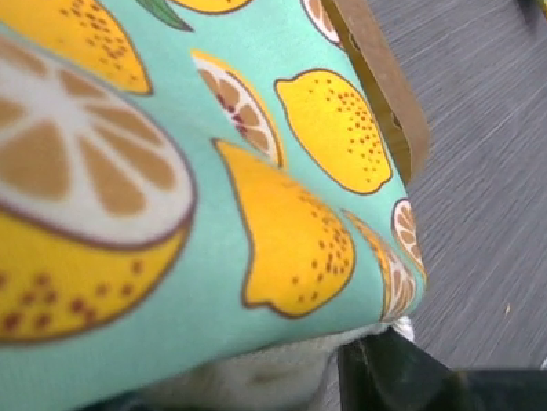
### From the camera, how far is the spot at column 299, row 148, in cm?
about 8.4 centimetres

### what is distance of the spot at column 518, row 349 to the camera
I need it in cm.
about 32.9 centimetres

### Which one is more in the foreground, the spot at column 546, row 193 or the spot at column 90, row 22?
the spot at column 90, row 22

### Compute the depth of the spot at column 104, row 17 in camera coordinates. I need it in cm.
about 6.6 centimetres

